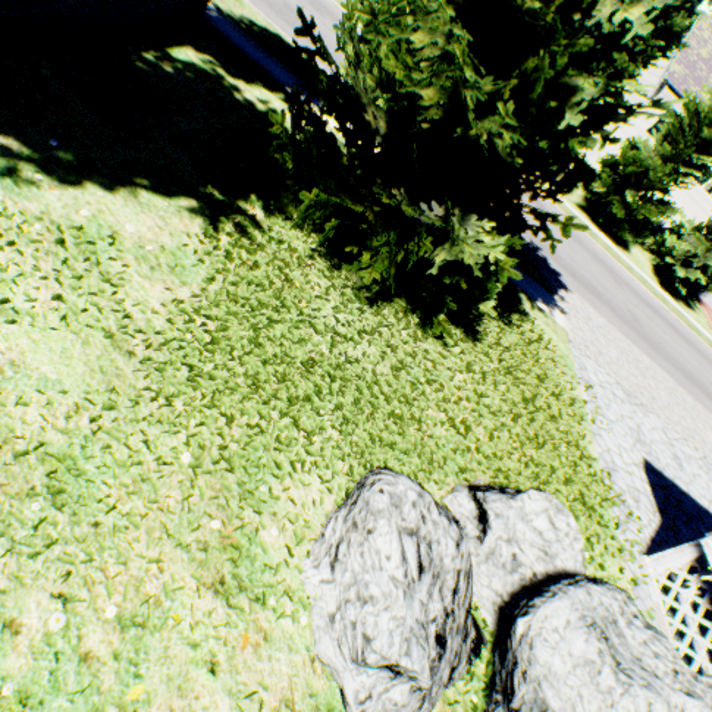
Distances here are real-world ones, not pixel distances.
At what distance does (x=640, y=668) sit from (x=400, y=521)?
7.15 feet

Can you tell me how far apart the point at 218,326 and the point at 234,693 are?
10.1 ft

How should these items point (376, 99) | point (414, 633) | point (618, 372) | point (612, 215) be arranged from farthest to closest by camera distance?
1. point (612, 215)
2. point (618, 372)
3. point (376, 99)
4. point (414, 633)

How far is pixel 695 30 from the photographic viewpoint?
2999 centimetres

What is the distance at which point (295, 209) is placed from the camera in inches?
277

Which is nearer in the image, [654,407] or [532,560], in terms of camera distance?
[532,560]

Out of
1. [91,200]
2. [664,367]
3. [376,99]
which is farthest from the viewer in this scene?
[664,367]

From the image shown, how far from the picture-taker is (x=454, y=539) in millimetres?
4396

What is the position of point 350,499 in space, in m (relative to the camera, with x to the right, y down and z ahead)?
(-0.06, 1.30, 4.39)

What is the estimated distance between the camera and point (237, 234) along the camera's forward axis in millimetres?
6022

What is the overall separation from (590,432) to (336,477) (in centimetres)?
650

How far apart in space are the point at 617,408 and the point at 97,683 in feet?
36.1

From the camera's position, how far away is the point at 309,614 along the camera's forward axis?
3.85 meters

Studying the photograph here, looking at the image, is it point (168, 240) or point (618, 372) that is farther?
point (618, 372)

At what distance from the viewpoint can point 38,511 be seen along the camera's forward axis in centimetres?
311

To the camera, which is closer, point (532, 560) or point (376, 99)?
point (532, 560)

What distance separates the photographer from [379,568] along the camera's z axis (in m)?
3.85

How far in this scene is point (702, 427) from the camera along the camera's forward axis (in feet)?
46.5

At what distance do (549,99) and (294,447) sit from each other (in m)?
4.43

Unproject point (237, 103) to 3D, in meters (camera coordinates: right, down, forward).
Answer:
(-2.14, -4.54, 8.15)

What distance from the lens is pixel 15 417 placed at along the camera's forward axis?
332 cm

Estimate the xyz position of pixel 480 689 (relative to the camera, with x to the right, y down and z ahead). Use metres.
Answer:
(1.12, 2.99, 4.44)

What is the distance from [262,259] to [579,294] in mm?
11992
